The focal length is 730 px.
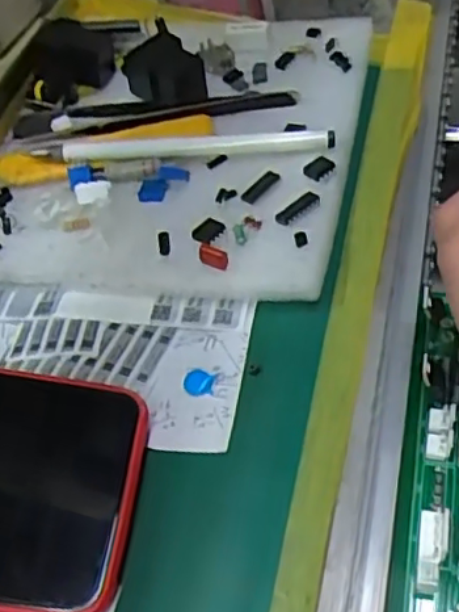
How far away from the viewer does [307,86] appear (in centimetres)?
34.3

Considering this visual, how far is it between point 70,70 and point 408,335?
0.215 meters

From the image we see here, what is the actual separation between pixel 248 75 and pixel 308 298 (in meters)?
0.146

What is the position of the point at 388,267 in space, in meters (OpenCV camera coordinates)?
(0.062, -0.015, 0.282)

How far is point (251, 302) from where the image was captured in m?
0.270

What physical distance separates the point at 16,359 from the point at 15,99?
0.464 ft

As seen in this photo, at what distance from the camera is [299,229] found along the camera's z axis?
0.914 ft

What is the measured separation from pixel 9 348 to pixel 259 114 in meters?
0.151

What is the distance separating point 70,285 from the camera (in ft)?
0.947

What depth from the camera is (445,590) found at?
0.208 m

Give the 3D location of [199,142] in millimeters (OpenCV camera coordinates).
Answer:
(-12, -69, 315)

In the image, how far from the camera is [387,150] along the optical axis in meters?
0.322

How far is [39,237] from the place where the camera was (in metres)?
0.302

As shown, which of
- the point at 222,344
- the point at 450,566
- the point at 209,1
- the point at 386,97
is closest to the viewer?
the point at 450,566

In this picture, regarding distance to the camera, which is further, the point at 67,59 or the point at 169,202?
the point at 67,59

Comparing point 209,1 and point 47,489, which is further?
point 209,1

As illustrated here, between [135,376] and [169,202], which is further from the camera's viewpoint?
[169,202]

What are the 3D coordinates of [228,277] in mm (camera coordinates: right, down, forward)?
(0, -10, 271)

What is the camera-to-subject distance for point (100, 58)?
0.376 metres

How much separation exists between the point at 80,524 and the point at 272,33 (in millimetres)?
264

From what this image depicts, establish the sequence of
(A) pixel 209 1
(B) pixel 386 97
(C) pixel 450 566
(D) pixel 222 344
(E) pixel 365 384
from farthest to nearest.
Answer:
1. (A) pixel 209 1
2. (B) pixel 386 97
3. (D) pixel 222 344
4. (E) pixel 365 384
5. (C) pixel 450 566

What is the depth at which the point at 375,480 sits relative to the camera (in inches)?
8.95

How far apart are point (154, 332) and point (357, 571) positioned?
11.5cm
